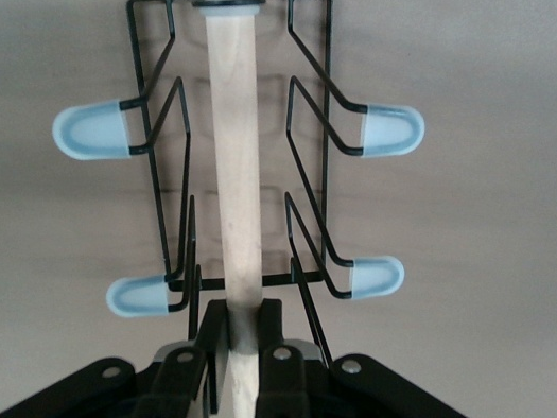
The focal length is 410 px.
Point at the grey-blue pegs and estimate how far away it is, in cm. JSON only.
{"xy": [92, 132], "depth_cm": 14.1}
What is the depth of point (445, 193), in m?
0.335
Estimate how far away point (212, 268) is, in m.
0.343
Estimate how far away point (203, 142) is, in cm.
30.0
